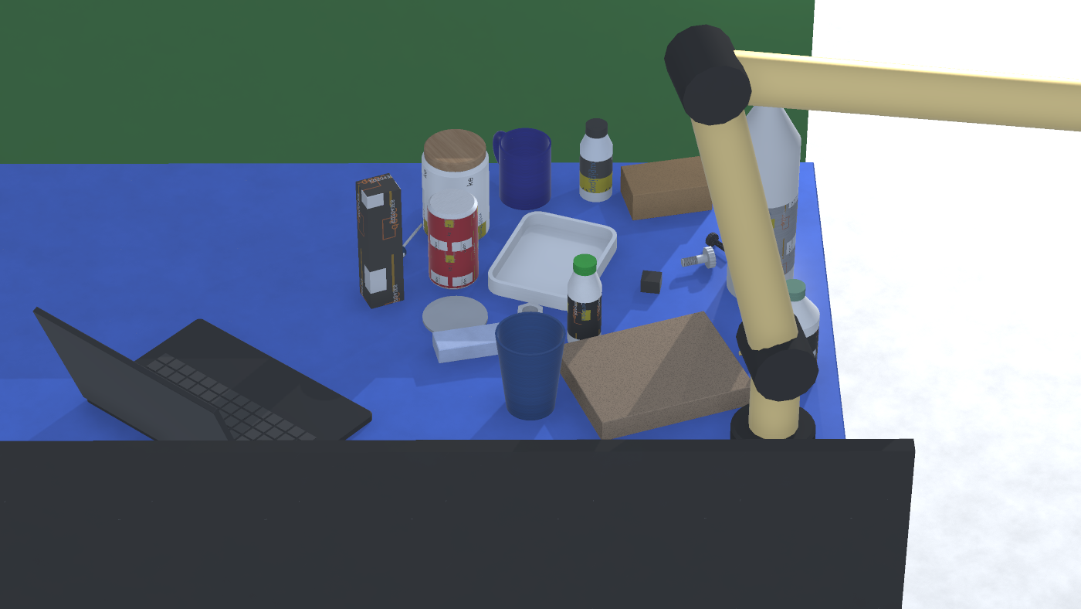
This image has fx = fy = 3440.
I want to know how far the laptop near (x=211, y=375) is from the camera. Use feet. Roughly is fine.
14 feet
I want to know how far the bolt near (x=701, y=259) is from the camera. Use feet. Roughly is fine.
15 feet
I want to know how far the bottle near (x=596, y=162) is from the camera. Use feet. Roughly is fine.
15 feet
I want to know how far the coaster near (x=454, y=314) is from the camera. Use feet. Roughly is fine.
15 feet
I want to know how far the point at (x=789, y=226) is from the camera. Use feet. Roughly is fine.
15 feet
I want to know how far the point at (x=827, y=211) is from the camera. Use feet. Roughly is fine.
20 feet
